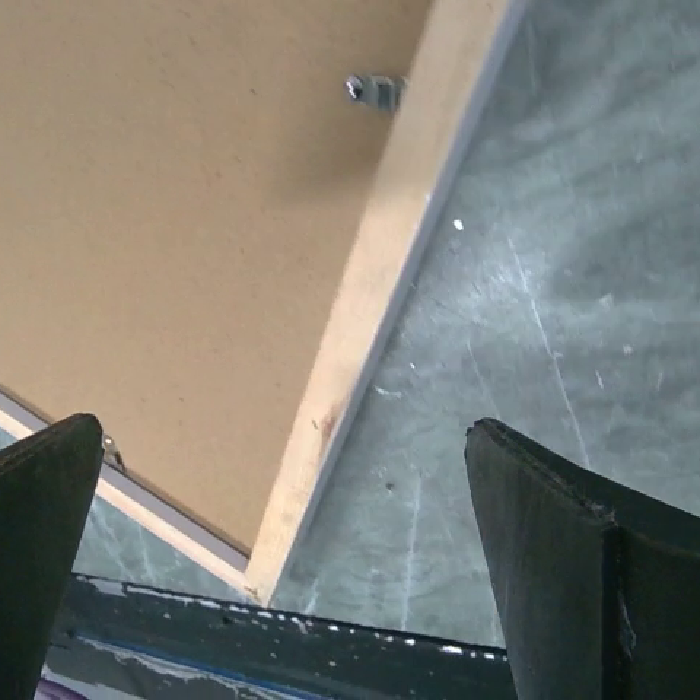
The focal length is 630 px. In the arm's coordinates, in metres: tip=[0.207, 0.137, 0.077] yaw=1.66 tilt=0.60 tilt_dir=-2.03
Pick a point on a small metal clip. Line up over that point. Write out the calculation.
Small metal clip: at (375, 91)
Spot straight below the gripper: (380, 325)
Gap right in the image ≈ -0.010 m
Gap up in the image ≈ 0.063 m
Image right, in the arm's axes = (cos(yaw), sin(yaw)) = (cos(1.66), sin(1.66)) = (-0.089, 0.996)
Image up, in the arm's axes = (-sin(yaw), cos(yaw)) = (-0.996, -0.089)
Move = gap right × image right + gap up × image up = -0.010 × (-0.089, 0.996) + 0.063 × (-0.996, -0.089) = (-0.062, -0.016) m
New position = tip + move = (0.207, 0.137) + (-0.062, -0.016) = (0.145, 0.121) m
Length of the move = √((-0.062)² + (-0.016)²) = 0.064 m
Lined up already (within 0.02 m)? 0.064 ≥ 0.02, so no
